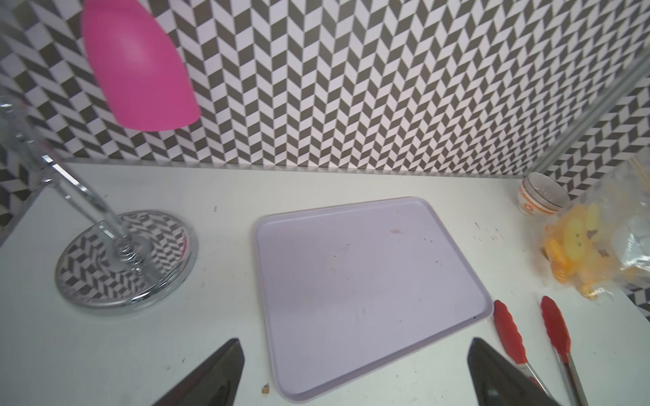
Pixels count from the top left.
right shift needed to reach the chrome rack at (x=126, y=260)? Yes or no?
Answer:
No.
The bare lilac tray at (x=352, y=281), left or right of the fingertips, and how much?
Answer:
Right 1.0 inches.
How far ahead, along the approach direction, is the bare lilac tray at (x=352, y=281) from the gripper fingers?
Answer:
9.0 inches.
